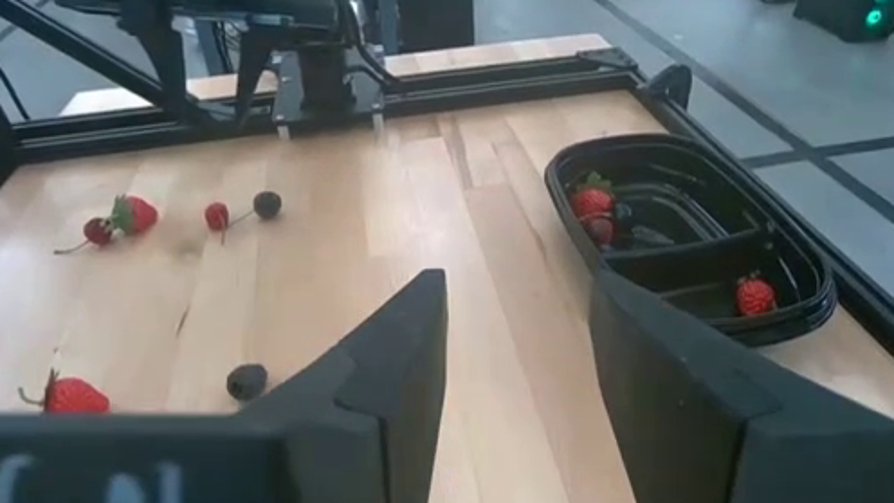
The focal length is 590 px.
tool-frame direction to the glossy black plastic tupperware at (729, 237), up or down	down
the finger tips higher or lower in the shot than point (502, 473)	higher
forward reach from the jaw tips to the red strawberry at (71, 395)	0.204 metres
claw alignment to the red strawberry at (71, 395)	left by 0.253 metres, then down by 0.175 metres
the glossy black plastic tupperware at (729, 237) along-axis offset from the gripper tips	0.302 metres
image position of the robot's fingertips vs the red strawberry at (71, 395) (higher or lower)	higher
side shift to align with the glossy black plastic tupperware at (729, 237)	right by 0.187 metres
